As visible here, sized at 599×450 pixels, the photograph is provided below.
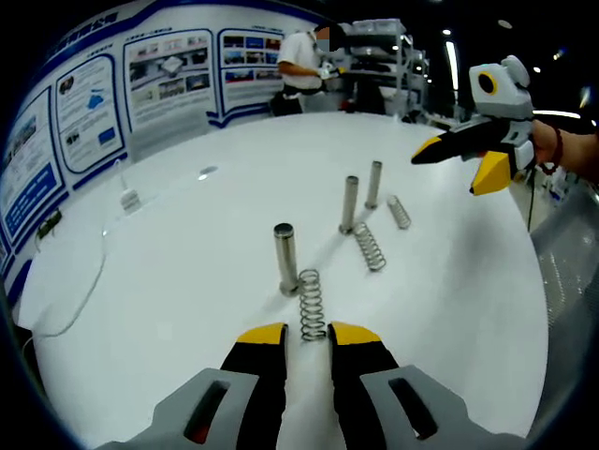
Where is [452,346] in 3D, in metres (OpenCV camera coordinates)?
(0.107, 0.084, 0.094)

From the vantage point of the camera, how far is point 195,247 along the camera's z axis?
18.6 cm

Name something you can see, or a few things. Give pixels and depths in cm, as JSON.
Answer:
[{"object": "spring", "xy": [311, 300], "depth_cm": 14.0}]

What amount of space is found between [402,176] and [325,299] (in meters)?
0.279

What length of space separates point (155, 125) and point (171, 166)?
506 millimetres

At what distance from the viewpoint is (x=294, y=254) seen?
0.400 ft

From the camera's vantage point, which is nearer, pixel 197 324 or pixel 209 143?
pixel 197 324

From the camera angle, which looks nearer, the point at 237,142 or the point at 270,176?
the point at 270,176

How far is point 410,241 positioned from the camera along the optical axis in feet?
0.604

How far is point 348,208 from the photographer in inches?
7.10

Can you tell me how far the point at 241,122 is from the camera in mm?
2028

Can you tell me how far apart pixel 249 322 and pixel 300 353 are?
0.042 meters

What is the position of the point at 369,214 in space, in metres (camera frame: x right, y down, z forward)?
(0.077, -0.018, 0.224)

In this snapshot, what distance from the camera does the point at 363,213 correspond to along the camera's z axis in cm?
22.6

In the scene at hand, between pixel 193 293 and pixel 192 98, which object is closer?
pixel 193 293

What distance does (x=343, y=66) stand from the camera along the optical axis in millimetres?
1863

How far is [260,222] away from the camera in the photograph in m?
0.216

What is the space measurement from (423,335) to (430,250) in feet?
0.310
